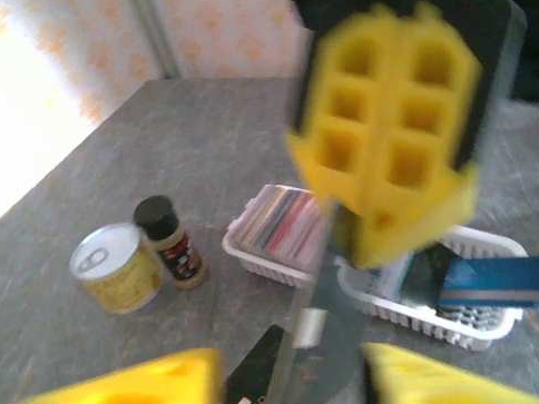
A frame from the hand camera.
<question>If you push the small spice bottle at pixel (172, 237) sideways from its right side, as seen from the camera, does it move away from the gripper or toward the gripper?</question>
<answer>away from the gripper</answer>
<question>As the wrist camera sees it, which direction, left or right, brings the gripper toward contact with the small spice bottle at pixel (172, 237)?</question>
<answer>left</answer>
